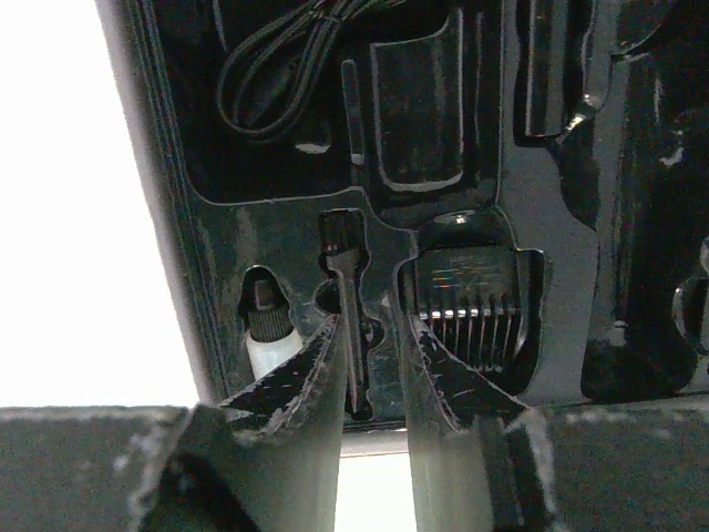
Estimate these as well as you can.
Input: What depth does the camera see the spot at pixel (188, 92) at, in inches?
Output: about 6.1 inches
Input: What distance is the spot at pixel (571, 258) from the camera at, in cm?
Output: about 16.3 centimetres
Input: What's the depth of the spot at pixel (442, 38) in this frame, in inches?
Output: about 6.6 inches
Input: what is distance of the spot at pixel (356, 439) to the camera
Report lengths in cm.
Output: about 18.6 centimetres
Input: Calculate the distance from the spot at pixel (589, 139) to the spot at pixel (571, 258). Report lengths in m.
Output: about 0.043 metres
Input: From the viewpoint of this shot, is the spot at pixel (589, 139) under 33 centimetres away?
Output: yep
